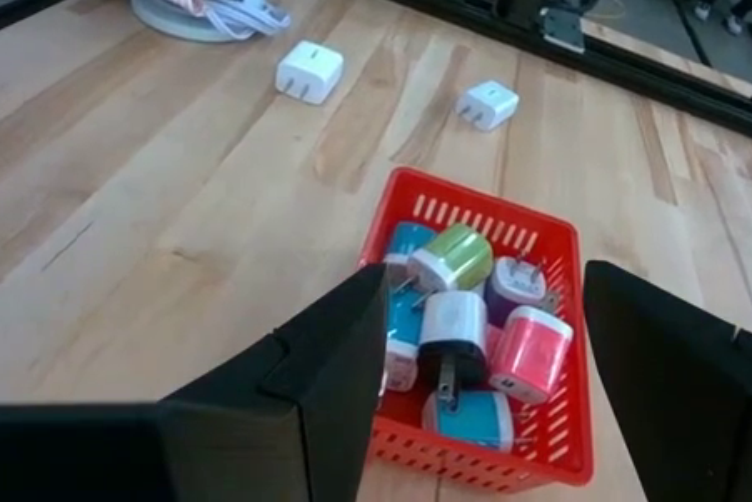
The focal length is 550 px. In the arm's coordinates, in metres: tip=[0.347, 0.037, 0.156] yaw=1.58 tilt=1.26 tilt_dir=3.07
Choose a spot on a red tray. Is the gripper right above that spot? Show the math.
Red tray: at (429, 456)
Where the gripper would land: below the picture
Error right in the picture ≈ 0.018 m
Error up in the picture ≈ 0.033 m
Picture right, in the arm's axes = (cos(yaw), sin(yaw)) = (cos(1.58), sin(1.58)) = (-0.009, 1.000)
Picture up, in the arm's axes = (-sin(yaw), cos(yaw)) = (-1.000, -0.009)
Move = error right × picture right + error up × picture up = 0.018 × (-0.009, 1.000) + 0.033 × (-1.000, -0.009) = (-0.033, 0.018) m
New position = tip + move = (0.347, 0.037) + (-0.033, 0.018) = (0.314, 0.055) m
Distance to move = √((-0.033)² + 0.018²) = 0.038 m
Lined up (within 0.02 m)? 0.038 ≥ 0.02, so no
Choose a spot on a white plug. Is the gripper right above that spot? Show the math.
White plug: at (310, 67)
Where the gripper would land: below the picture
Error right in the picture ≈ -0.088 m
Error up in the picture ≈ 0.315 m
Picture right, in the arm's axes = (cos(yaw), sin(yaw)) = (cos(1.58), sin(1.58)) = (-0.009, 1.000)
Picture up, in the arm's axes = (-sin(yaw), cos(yaw)) = (-1.000, -0.009)
Move = error right × picture right + error up × picture up = -0.088 × (-0.009, 1.000) + 0.315 × (-1.000, -0.009) = (-0.314, -0.091) m
New position = tip + move = (0.347, 0.037) + (-0.314, -0.091) = (0.033, -0.054) m
Distance to move = √((-0.314)² + (-0.091)²) = 0.327 m
Lined up (within 0.02 m)? 0.327 ≥ 0.02, so no
